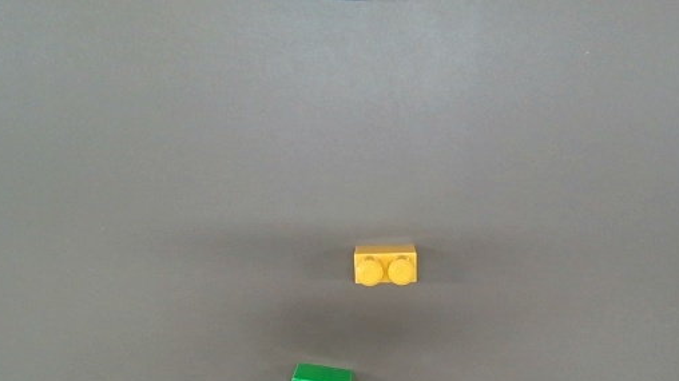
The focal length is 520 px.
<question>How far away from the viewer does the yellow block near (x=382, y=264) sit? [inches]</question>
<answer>In camera coordinates, the yellow block near (x=382, y=264) has a depth of 20.5in.</answer>
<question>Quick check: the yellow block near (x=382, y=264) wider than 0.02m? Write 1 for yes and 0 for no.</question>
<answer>1</answer>
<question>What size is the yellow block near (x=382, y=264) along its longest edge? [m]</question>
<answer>End to end, the yellow block near (x=382, y=264) spans about 0.061m.</answer>
